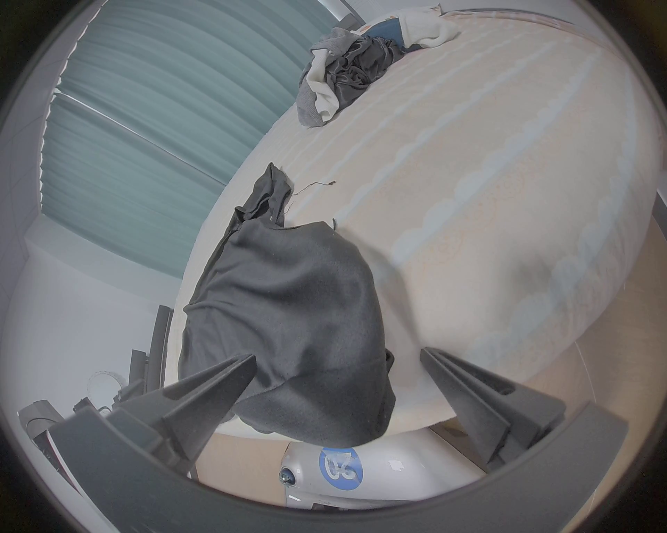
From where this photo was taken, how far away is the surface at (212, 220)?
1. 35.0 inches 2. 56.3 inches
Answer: 1
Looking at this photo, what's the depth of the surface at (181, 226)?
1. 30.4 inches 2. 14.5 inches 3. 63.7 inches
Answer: 3
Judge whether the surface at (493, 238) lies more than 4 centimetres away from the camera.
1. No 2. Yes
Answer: 2
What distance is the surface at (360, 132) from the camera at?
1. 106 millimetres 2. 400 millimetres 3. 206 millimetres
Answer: 3
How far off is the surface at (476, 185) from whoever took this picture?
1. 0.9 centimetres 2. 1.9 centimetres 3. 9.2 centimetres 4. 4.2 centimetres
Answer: 3
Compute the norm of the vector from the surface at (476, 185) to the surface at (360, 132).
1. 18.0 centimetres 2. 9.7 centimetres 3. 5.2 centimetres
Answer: 1
